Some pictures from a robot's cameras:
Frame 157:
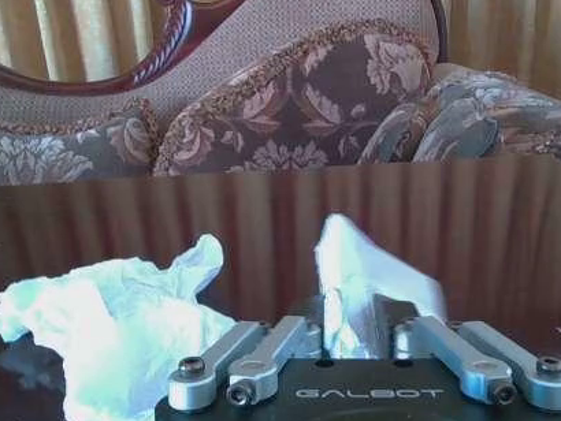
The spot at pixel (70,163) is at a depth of 1.40m.
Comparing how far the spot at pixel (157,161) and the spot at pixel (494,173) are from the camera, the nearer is the spot at pixel (494,173).
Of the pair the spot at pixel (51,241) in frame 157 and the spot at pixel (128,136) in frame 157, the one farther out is the spot at pixel (128,136) in frame 157.
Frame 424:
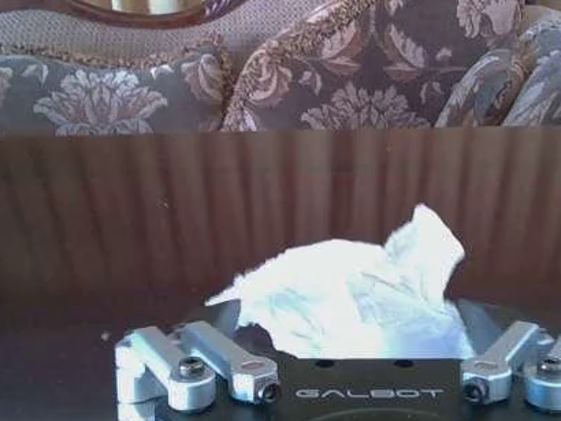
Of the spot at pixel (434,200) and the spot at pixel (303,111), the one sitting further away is the spot at pixel (303,111).
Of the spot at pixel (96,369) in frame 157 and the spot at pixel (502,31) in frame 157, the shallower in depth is the spot at pixel (96,369) in frame 157.
